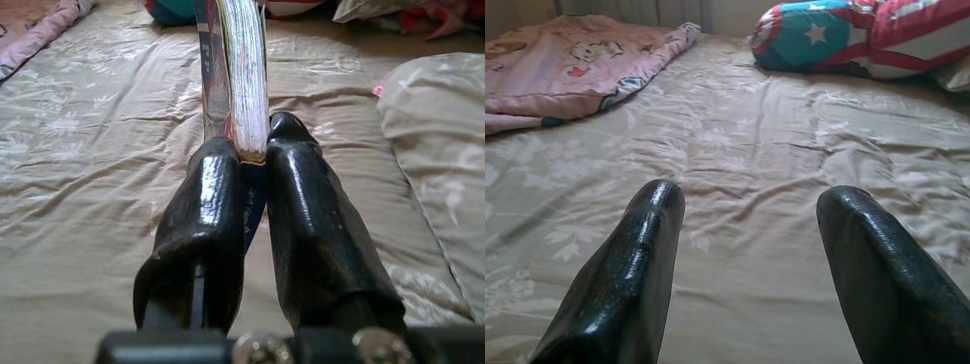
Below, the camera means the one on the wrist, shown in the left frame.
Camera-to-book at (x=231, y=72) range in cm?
8.4

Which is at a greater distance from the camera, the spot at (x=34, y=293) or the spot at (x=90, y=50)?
spot at (x=90, y=50)

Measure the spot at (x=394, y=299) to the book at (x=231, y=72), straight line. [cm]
7.0

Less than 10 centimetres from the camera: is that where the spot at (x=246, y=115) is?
yes

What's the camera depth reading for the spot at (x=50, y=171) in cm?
53.4

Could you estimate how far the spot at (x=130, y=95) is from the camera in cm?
70.0

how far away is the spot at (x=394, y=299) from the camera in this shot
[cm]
6.9

